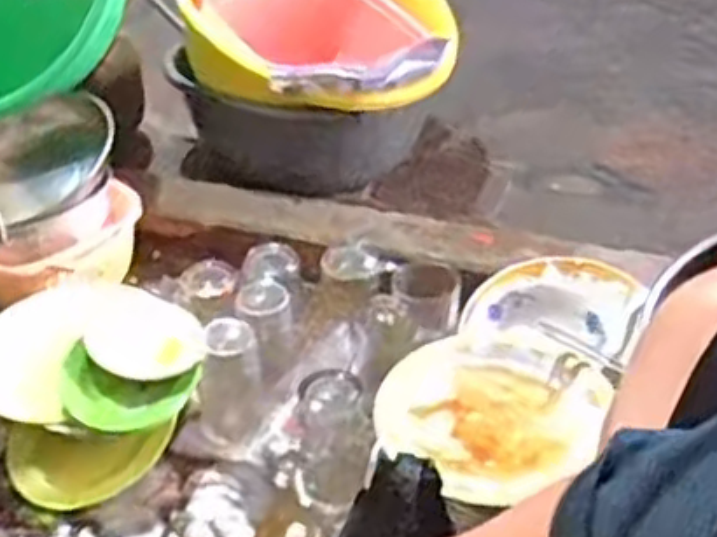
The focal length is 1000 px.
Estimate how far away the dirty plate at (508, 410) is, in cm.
95.0
